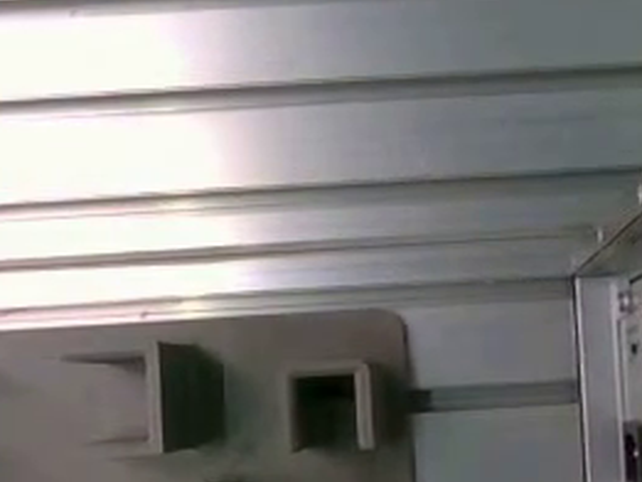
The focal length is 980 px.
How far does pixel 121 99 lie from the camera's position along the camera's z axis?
0.397 m

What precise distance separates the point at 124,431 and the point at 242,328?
5.8cm

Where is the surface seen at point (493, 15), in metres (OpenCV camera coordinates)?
(0.067, -0.087, 0.380)

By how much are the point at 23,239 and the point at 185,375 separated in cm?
8.9

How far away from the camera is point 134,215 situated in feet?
1.280

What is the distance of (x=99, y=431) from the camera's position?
373mm

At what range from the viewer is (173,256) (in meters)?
0.386

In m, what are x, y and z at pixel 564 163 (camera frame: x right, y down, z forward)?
(0.093, -0.030, 0.368)

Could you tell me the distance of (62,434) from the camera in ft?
1.231

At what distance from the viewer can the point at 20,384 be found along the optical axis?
38.0 centimetres

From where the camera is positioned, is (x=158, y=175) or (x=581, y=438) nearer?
(x=581, y=438)

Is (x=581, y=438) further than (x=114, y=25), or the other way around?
(x=114, y=25)

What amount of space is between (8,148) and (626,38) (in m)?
0.241

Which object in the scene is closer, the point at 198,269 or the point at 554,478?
the point at 554,478

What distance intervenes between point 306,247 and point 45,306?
0.102 m

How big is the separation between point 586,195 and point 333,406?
12.5cm

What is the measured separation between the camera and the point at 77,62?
0.401 meters

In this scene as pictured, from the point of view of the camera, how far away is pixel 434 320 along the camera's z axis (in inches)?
14.44

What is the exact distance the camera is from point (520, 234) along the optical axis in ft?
1.203

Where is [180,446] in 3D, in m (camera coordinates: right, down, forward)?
(-0.048, 0.072, 0.345)
